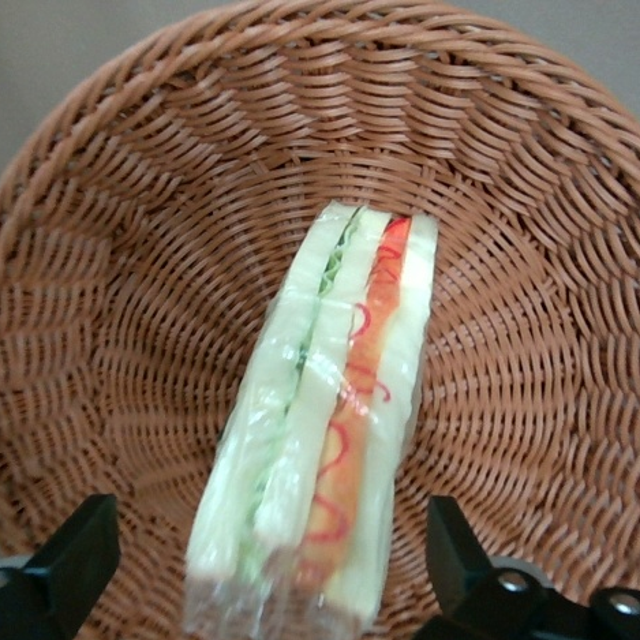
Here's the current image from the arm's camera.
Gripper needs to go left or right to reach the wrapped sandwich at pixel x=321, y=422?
With respect to the fingers, the wrapped sandwich at pixel x=321, y=422 is located on the right.
